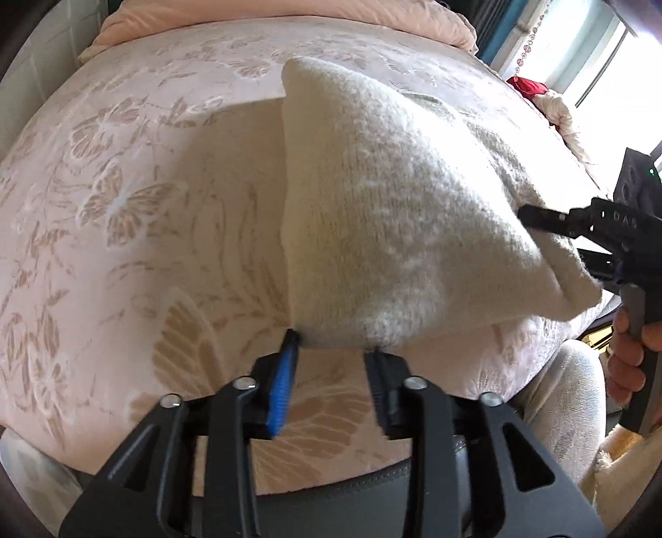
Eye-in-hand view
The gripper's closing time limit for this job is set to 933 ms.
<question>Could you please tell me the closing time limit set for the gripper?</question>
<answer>933 ms</answer>
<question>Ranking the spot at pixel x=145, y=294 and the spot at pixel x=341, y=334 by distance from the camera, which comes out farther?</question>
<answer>The spot at pixel x=145, y=294 is farther.</answer>
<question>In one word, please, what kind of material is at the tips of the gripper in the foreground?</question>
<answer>Fabric</answer>
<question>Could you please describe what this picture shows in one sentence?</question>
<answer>A folded cream knitted item lies on a pale pink bedspread with a butterfly pattern, with black gripper jaws in front of it and a hand holding another black gripper device at the right.</answer>
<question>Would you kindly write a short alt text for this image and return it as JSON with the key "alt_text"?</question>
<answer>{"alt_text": "Black gripper jaws near a folded cream knit on a pink butterfly-patterned bedspread"}</answer>
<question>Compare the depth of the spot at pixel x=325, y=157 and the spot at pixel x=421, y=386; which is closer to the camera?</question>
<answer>The closer one is the spot at pixel x=421, y=386.</answer>
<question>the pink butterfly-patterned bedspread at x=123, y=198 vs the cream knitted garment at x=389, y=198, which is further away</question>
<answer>The pink butterfly-patterned bedspread is the more distant one.</answer>
